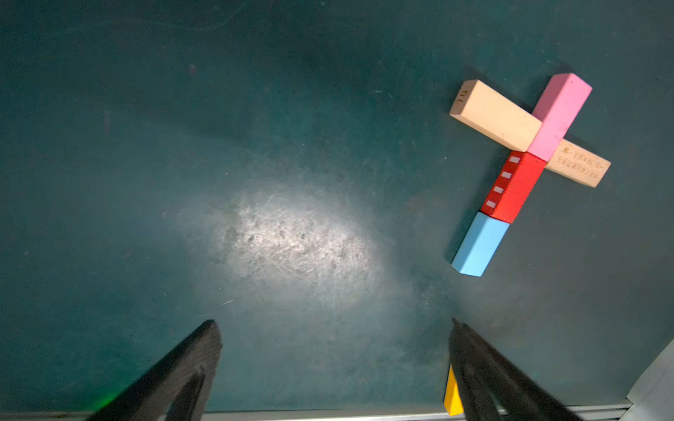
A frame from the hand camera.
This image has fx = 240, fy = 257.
- how far is the pink block located at (567, 91) off the gripper centerline, left or right?
- 17.9 cm to the right
- how much to move the arm left or right and up or down so it lines up with the plain tan block located at (574, 162)
- 21.0 cm to the right; 2.6 cm up
- The plain tan block located at (574, 162): still ahead of the fingertips after they advance 30 cm in the direction they face? Write 1 for yes and 0 for no.
- 0
